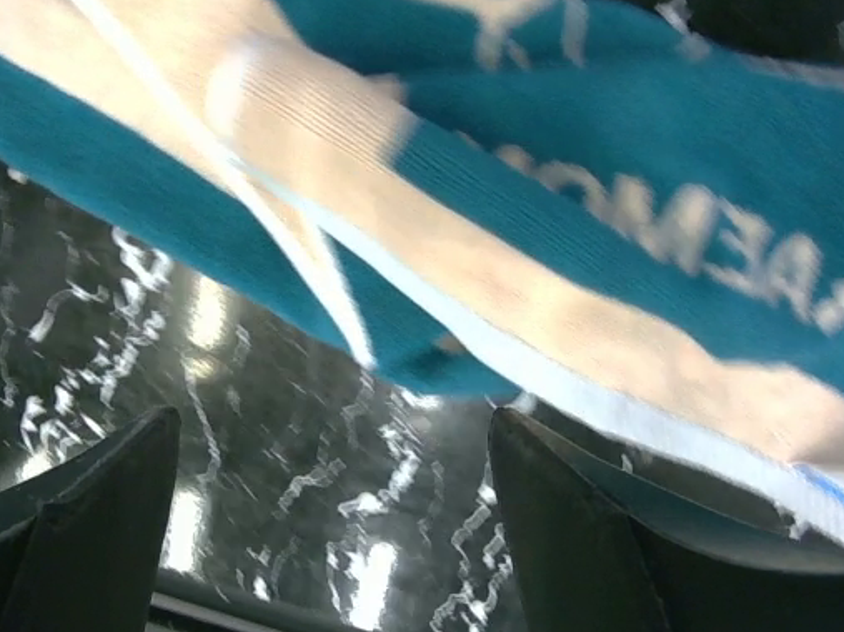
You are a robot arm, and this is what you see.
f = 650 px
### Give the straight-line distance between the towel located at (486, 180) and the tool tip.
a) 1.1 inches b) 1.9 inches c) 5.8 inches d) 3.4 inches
d

